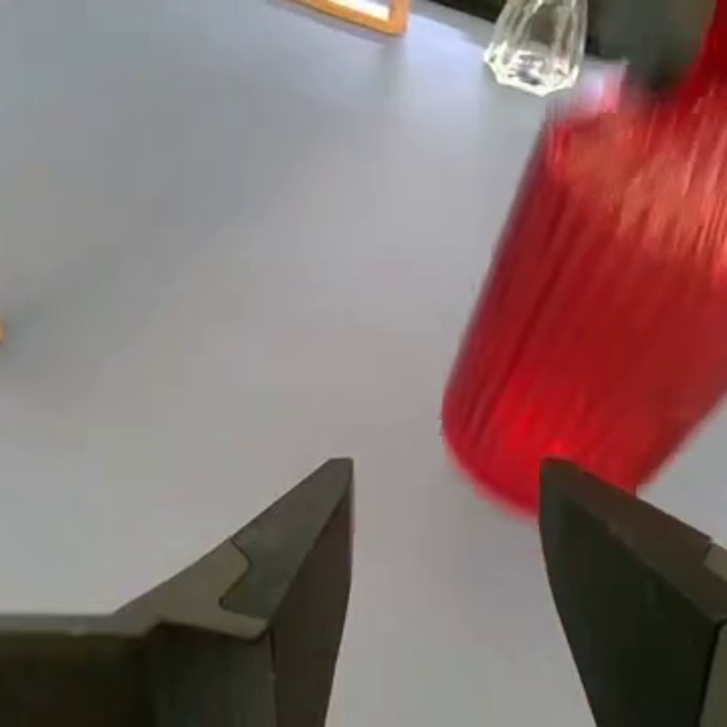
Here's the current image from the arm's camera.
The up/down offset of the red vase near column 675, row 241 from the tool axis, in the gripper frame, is 1.5 in up.
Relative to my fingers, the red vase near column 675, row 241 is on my right.
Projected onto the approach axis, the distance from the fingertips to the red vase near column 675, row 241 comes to 0.7 in.
